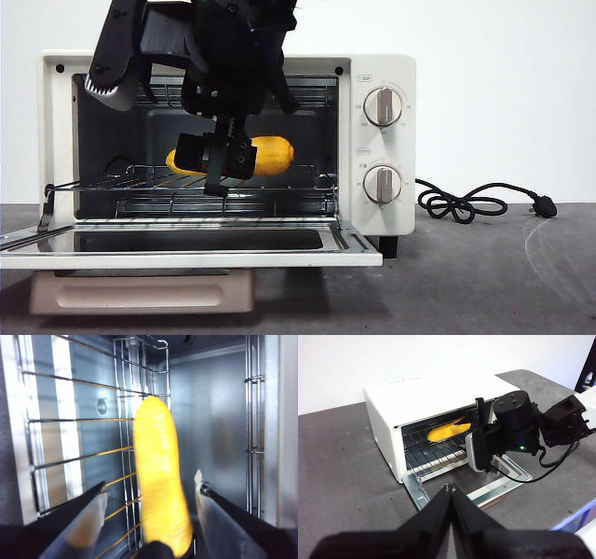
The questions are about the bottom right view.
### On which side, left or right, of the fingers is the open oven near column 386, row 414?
left

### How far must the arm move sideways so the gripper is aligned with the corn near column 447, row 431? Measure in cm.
0.9 left

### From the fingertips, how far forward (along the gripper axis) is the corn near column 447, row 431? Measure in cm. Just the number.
39.2

